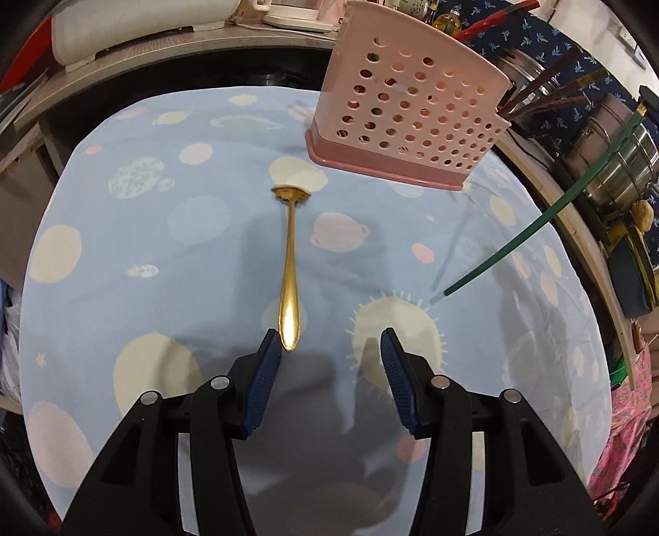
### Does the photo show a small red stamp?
No

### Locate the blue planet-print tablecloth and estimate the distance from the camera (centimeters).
column 165, row 248, 12.9 cm

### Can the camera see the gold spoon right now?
Yes

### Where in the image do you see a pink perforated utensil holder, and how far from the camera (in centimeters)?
column 408, row 120, 17.3 cm

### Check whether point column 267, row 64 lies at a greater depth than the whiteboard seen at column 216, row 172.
I can't see the whiteboard here.

